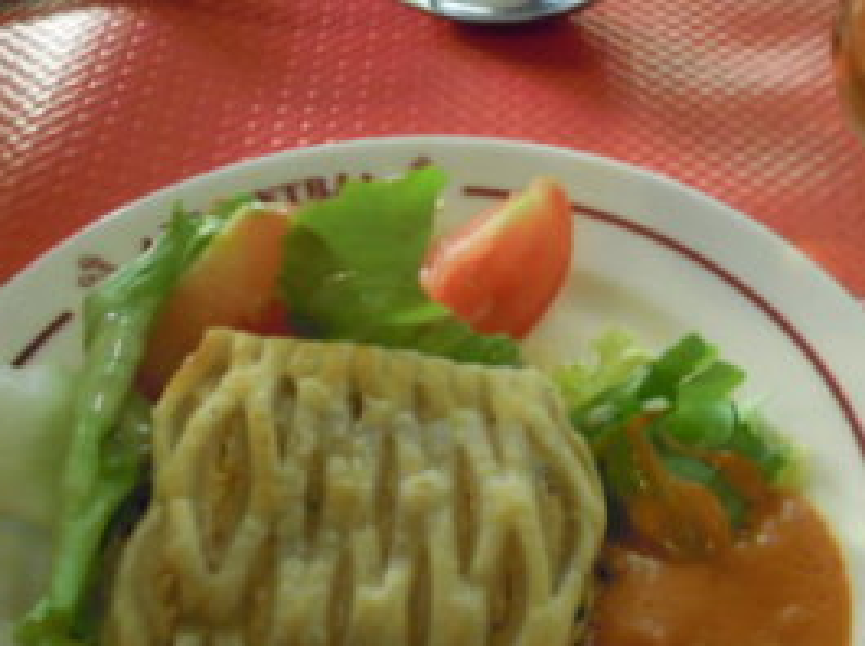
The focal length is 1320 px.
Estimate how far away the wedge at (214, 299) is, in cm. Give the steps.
Edges: (289, 211), (141, 390)
Actual size ≈ 5.6 cm
Size in the image = √((289 - 141)² + (390 - 211)²) = 232 px
Distance = focal length · actual size / size in the image = 1320 · 5.6 / 232 = 31.9 cm
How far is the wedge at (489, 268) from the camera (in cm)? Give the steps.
Edges: (560, 185), (461, 320)
Actual size ≈ 4.2 cm
Size in the image = √((560 - 461)² + (320 - 185)²) = 167 px
Distance = focal length · actual size / size in the image = 1320 · 4.2 / 167 = 33.2 cm
